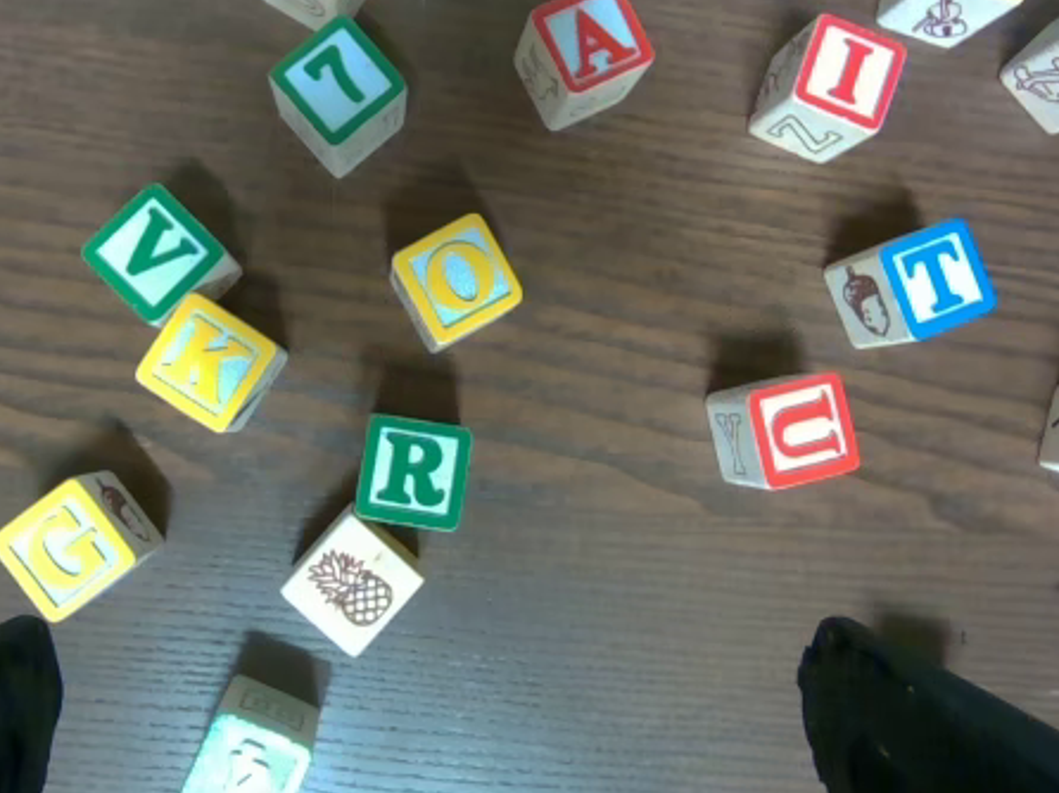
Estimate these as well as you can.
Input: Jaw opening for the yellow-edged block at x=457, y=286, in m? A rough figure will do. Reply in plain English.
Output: The real width of the yellow-edged block at x=457, y=286 is roughly 0.03 meters.
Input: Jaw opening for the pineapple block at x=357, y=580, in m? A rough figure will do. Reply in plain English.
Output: The real width of the pineapple block at x=357, y=580 is roughly 0.03 meters.
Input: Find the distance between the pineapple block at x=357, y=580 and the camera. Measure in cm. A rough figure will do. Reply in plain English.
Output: The pineapple block at x=357, y=580 appears at a camera distance of 22 centimeters.
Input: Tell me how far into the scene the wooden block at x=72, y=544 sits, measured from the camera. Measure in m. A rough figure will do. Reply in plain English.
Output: In camera coordinates, the wooden block at x=72, y=544 has a depth of 0.21 meters.
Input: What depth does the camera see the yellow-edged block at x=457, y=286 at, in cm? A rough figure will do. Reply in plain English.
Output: The yellow-edged block at x=457, y=286 lies at roughly 22 centimeters from the camera.
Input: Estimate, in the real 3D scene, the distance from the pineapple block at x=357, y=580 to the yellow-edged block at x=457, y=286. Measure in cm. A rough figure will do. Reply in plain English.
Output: The distance of the pineapple block at x=357, y=580 from the yellow-edged block at x=457, y=286 is about 9 centimeters.
